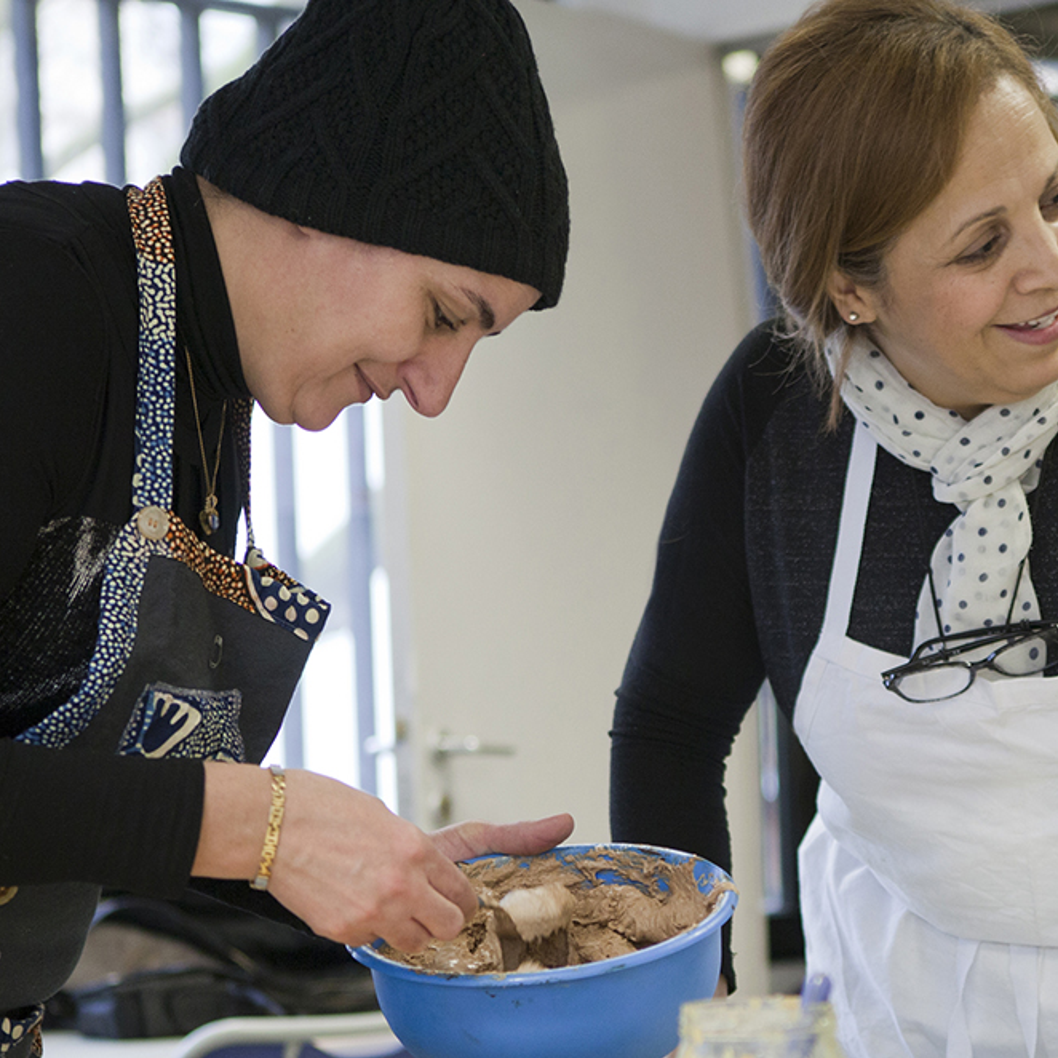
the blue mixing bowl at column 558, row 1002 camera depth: 242.3cm.
